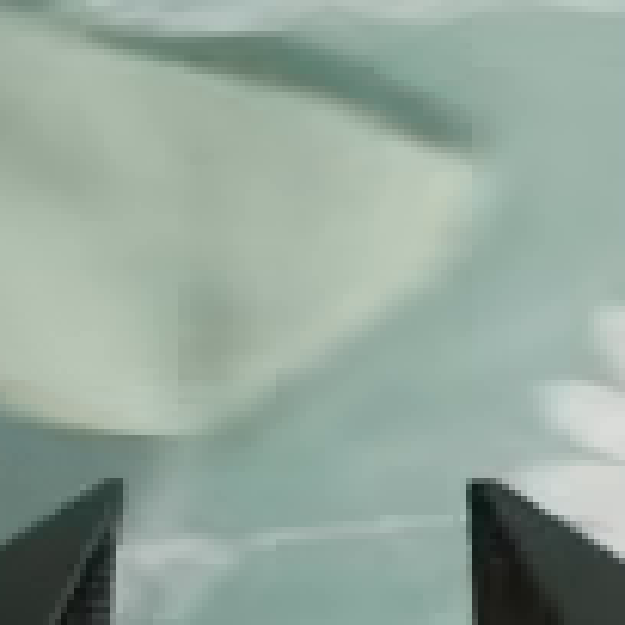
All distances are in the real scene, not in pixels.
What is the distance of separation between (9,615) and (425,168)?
0.523ft

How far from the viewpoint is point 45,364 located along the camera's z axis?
0.970 ft

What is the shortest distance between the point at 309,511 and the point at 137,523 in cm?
3.8

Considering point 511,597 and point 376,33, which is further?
point 376,33

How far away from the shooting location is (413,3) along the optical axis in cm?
27.1

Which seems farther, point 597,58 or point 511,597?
point 597,58

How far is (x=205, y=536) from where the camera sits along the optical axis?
0.310 metres

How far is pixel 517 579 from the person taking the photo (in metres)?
0.171

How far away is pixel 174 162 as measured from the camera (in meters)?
0.282

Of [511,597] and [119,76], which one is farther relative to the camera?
[119,76]

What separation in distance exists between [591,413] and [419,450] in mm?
38

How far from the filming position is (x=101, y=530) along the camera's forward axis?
0.175 metres

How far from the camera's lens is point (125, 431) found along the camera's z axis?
301 millimetres

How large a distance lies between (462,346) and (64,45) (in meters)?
0.103

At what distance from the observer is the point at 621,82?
279mm

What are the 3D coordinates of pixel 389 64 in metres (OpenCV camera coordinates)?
(0.015, -0.049, 0.275)

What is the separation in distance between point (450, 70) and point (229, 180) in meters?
0.049

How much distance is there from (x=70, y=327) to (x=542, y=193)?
0.102m

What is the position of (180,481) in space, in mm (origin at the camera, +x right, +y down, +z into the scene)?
(-29, 36, 305)

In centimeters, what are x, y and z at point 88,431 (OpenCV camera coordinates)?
(-4.8, 2.6, 30.2)

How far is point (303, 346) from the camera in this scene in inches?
11.65
